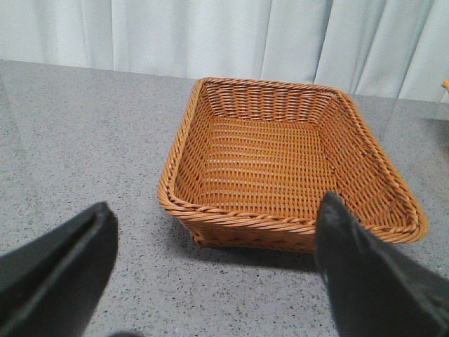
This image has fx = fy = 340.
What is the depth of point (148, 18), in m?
0.684
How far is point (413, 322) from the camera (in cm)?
6.9
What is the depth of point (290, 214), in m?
0.379
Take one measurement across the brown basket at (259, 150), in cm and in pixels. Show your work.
Actual size ≈ 24.1 cm
Edges: (167, 159), (397, 172)
Apparent size = √((397 - 167)² + (172 - 159)²) = 230 px
